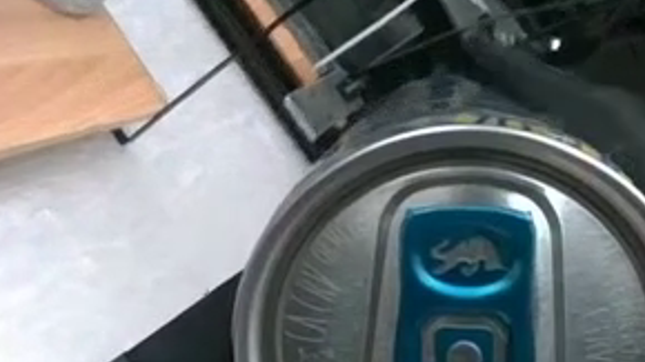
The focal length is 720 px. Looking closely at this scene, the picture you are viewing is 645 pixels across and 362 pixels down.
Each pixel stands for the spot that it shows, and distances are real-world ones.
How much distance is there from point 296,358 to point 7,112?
328 mm

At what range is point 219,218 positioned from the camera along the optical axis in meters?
0.54

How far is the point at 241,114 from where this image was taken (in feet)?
2.13

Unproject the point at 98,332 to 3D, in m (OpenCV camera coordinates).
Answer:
(-0.120, 0.082, 0.396)

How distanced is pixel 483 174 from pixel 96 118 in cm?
37.0

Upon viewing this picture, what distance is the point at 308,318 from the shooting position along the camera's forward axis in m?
0.08

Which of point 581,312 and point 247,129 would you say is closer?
point 581,312

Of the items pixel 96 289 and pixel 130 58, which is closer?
pixel 96 289

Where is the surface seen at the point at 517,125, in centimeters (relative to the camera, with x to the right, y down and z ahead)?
(2.0, -0.6, 7.4)

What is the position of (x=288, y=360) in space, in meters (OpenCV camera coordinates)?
(-0.004, 0.019, 0.077)

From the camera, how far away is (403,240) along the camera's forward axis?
7.5cm

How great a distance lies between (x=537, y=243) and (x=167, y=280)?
40.9cm

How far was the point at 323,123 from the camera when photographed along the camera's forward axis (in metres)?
0.73

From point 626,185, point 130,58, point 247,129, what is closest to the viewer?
point 626,185

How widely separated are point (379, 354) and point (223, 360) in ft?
0.05

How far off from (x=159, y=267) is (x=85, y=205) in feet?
0.20

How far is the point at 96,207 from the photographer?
17.47 inches

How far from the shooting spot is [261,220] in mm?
585

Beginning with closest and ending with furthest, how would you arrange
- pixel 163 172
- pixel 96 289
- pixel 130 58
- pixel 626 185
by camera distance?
pixel 626 185
pixel 96 289
pixel 130 58
pixel 163 172

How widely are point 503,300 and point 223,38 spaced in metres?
0.65

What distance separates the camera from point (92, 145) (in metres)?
0.47

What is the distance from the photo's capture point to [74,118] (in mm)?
400

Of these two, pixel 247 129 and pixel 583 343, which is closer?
pixel 583 343
